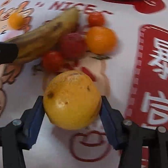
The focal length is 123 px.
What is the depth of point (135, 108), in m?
0.122
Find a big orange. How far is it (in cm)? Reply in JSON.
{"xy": [72, 100], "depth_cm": 8.8}
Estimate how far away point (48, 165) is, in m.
0.105
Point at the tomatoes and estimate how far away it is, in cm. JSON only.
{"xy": [53, 62], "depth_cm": 14.4}
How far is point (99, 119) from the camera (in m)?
0.123
